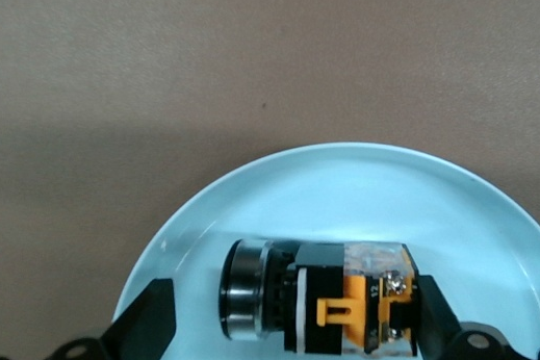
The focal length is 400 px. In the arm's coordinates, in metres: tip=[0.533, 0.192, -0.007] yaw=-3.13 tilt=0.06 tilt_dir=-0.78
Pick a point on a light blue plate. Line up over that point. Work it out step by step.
Light blue plate: pixel (485, 211)
Where the gripper would land: (296, 284)
Error right in the image ≈ 0.074 m
Error up in the image ≈ 0.031 m
Image right, in the arm's axes = (cos(yaw), sin(yaw)) = (cos(-3.13), sin(-3.13)) = (-1.000, -0.012)
Image up, in the arm's axes = (-sin(yaw), cos(yaw)) = (0.012, -1.000)
Move = error right · image right + error up · image up = 0.074 · (-1.000, -0.012) + 0.031 · (0.012, -1.000) = (-0.074, -0.032) m
New position = tip + move = (0.533, 0.192) + (-0.074, -0.032) = (0.459, 0.160) m
Length of the move = √((-0.074)² + (-0.032)²) = 0.081 m
Lined up before moving (within 0.02 m)? 0.081 ≥ 0.02, so no
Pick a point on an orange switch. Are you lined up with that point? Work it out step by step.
Orange switch: pixel (325, 296)
Where the gripper would land: (296, 284)
Error right in the image ≈ 0.013 m
Error up in the image ≈ 0.010 m, after correcting for the viewing angle (in raw pixels, the point is below the landing spot)
Image right, in the arm's axes = (cos(yaw), sin(yaw)) = (cos(-3.13), sin(-3.13)) = (-1.000, -0.012)
Image up, in the arm's axes = (-sin(yaw), cos(yaw)) = (0.012, -1.000)
Move = error right · image right + error up · image up = 0.013 · (-1.000, -0.012) + 0.010 · (0.012, -1.000) = (-0.013, -0.010) m
New position = tip + move = (0.533, 0.192) + (-0.013, -0.010) = (0.520, 0.182) m
Length of the move = √((-0.013)² + (-0.010)²) = 0.016 m
Lined up (within 0.02 m)? 0.016 < 0.02, so yes
